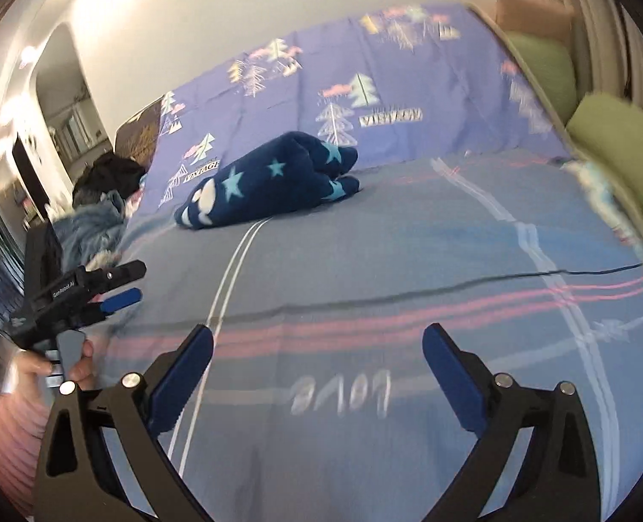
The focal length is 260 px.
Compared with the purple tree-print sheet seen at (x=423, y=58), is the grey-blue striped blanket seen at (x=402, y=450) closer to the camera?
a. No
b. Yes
b
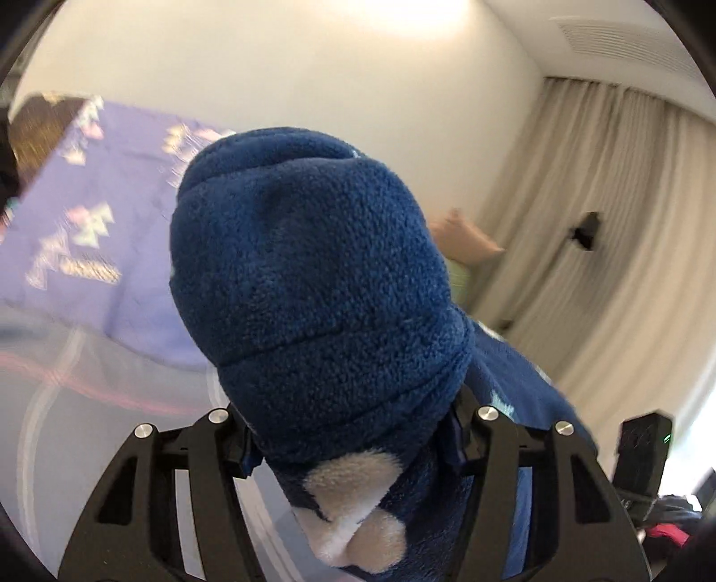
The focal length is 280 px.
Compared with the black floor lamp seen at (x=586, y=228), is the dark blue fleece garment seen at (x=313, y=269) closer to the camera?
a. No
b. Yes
b
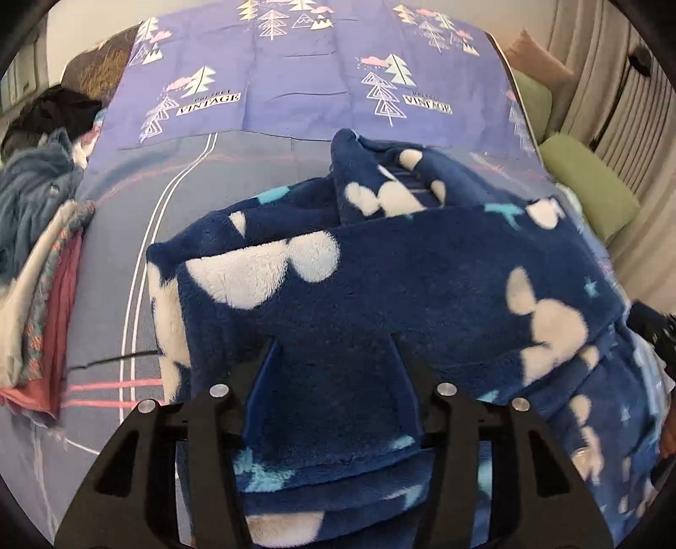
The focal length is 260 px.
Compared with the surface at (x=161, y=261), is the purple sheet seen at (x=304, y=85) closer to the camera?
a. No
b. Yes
a
